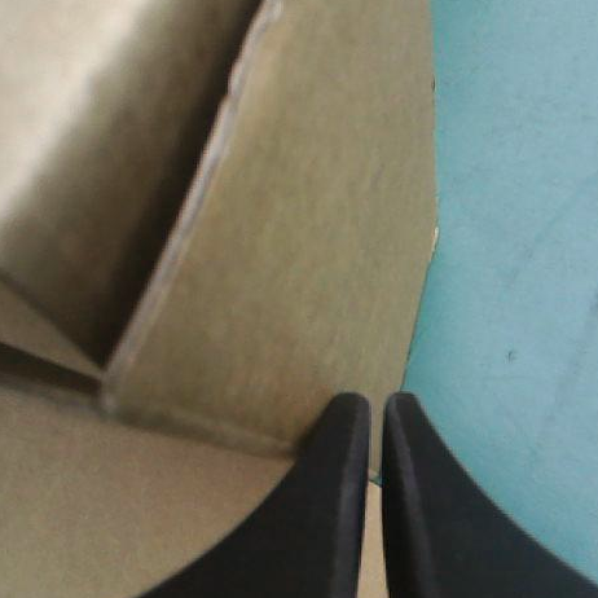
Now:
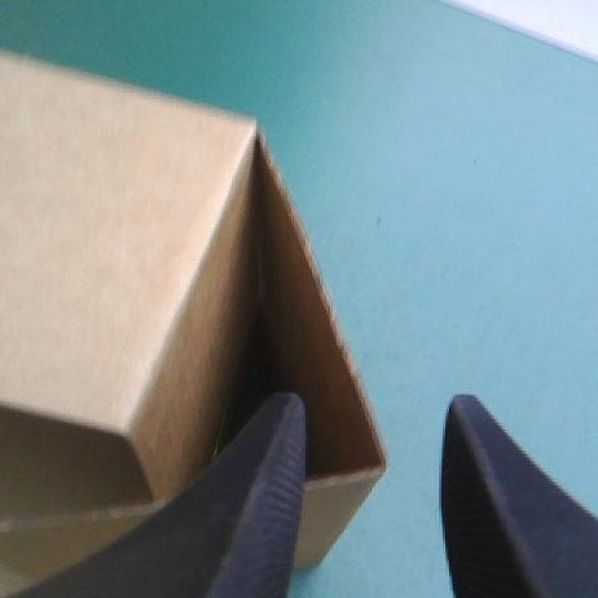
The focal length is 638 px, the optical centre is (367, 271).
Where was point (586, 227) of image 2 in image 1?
out of view
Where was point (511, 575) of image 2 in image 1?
on the gripper
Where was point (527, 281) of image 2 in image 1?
out of view
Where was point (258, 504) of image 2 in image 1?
on the gripper
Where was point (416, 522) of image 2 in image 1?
out of view
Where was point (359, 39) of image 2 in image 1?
out of view
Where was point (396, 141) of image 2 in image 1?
out of view
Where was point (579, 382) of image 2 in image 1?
out of view
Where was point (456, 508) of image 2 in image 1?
on the gripper
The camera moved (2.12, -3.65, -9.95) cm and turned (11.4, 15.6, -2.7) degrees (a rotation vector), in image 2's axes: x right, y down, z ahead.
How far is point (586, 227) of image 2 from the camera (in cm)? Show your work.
Match in image 1: out of view, so can't triangulate
Depth by eye ≈ 43.7 cm
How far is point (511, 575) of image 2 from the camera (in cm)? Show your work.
Match in image 1: it moves with the camera, so can't triangulate
Depth by eye ≈ 7.2 cm
